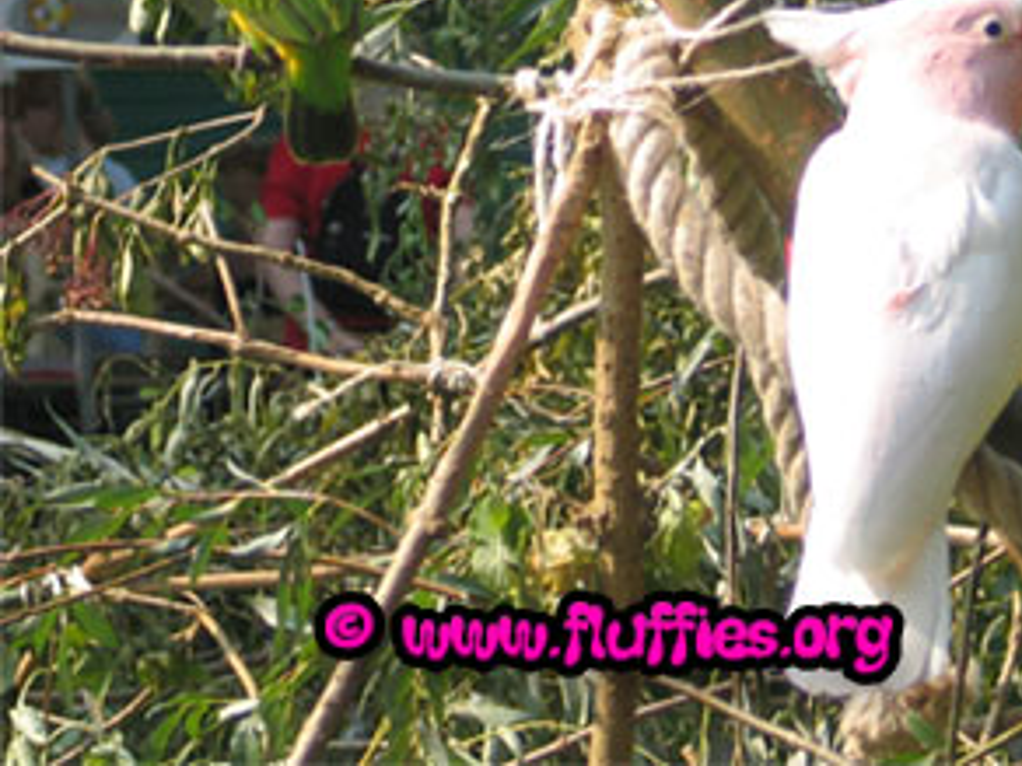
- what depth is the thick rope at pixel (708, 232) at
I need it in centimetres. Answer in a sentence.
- The thick rope at pixel (708, 232) sits 158.3 cm from the camera.
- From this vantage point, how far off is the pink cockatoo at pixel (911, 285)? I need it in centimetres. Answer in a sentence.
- Measured from the camera, the pink cockatoo at pixel (911, 285) is 140.5 cm away.
